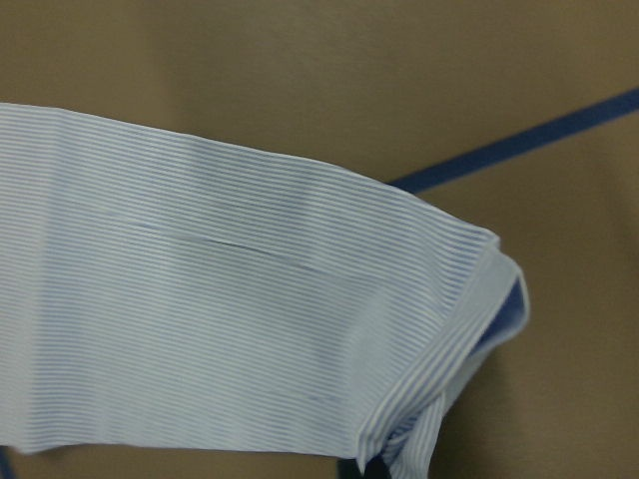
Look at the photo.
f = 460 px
How far from the surface at x=327, y=437 is the surface at x=234, y=352 (cm)? Reply in plain English.
Answer: Estimated: 6.5 centimeters.
If I'm looking through this camera, how far away is the surface at x=106, y=320 (cm)? Reply in plain English.
Answer: Approximately 25.8 centimeters.
Is the surface at x=365, y=109 less than 20 centimeters from the camera? Answer yes or no.
Answer: No.
Say the depth of the surface at x=418, y=215. (Unit: cm) Reply in plain English.
Answer: It's 22.7 centimeters away.
Please tell me the depth of the surface at x=579, y=309 as seen from the camera. (Unit: cm) Reply in plain English.
Answer: Looks like 22.9 centimeters.
Tell me the distance between the camera and the surface at x=469, y=403. (Unit: cm) Reply in plain English.
Answer: 23.8 centimeters or so.
Could you check if the surface at x=327, y=437 is closer to the camera than 17 centimeters? Answer yes or no.
Answer: No.
Camera-to-surface at x=234, y=352 range (cm)? Reply in plain English.
Answer: Roughly 24.4 centimeters from the viewpoint.
